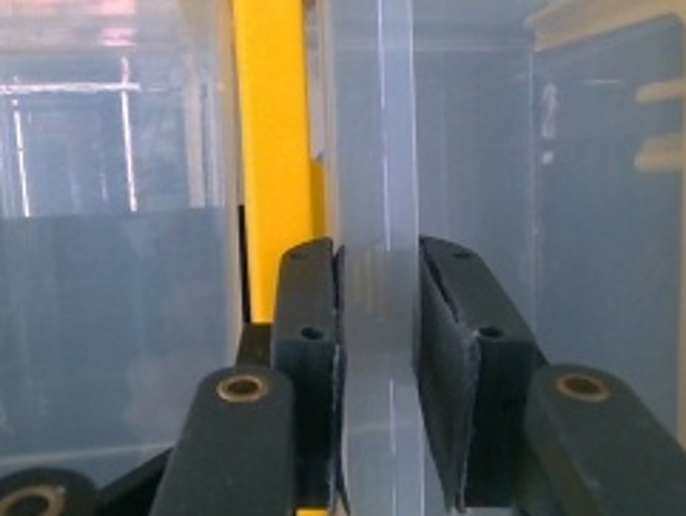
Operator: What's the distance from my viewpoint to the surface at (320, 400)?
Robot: 7.5 cm
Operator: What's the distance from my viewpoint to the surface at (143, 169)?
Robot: 17.7 cm
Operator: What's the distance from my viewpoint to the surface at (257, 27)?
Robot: 9.4 cm
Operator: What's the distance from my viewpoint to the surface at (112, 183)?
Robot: 17.5 cm
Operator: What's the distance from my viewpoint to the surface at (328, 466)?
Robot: 7.6 cm
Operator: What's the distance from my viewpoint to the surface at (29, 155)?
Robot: 17.2 cm
